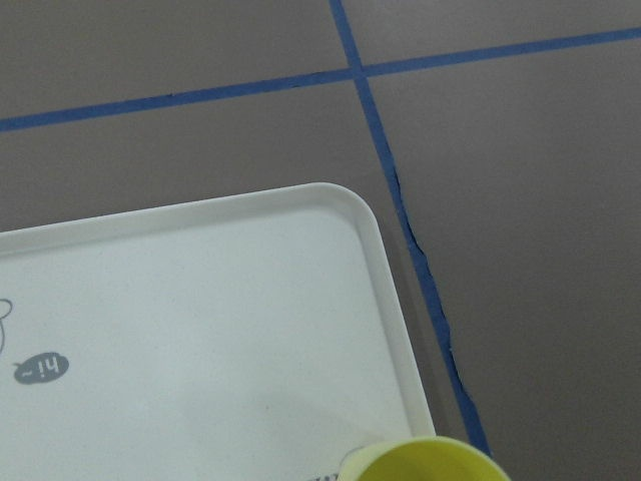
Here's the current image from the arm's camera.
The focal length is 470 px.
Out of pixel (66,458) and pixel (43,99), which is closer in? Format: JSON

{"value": "pixel (66,458)"}

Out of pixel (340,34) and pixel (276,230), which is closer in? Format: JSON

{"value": "pixel (276,230)"}

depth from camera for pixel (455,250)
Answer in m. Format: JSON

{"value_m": 0.30}

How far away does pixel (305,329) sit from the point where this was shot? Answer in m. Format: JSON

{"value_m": 0.28}

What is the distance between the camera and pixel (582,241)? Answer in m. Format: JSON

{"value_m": 0.31}

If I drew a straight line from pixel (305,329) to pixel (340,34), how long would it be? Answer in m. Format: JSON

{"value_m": 0.22}

